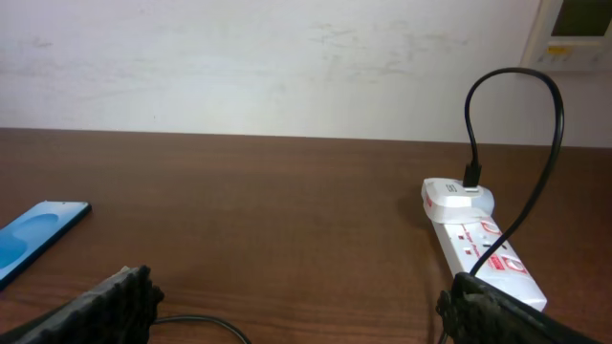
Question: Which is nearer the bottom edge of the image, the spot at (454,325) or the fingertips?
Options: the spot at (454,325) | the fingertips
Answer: the spot at (454,325)

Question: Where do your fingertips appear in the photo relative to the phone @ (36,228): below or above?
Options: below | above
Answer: below

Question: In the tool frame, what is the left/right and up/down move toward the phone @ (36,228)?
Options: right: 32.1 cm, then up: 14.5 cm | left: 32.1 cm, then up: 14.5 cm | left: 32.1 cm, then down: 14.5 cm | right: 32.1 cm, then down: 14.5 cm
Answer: left: 32.1 cm, then down: 14.5 cm

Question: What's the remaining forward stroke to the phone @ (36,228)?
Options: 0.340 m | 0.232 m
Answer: 0.232 m

